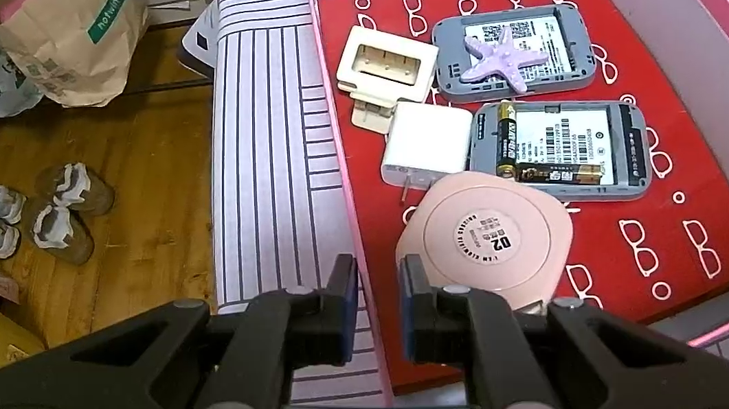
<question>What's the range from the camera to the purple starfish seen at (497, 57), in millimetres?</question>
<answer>It's about 289 millimetres away.</answer>
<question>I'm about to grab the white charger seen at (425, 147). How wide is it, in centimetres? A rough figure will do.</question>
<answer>Just about 4 centimetres.</answer>
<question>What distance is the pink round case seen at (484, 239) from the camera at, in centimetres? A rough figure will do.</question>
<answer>The camera is 22 centimetres from the pink round case seen at (484, 239).</answer>
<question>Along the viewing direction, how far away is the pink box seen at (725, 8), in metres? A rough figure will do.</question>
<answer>Approximately 0.21 metres.</answer>
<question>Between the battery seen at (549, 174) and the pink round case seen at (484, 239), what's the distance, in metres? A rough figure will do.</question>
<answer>I get 0.06 metres.</answer>
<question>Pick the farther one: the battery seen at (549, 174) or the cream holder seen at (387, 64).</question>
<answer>The cream holder, it's more distant.</answer>
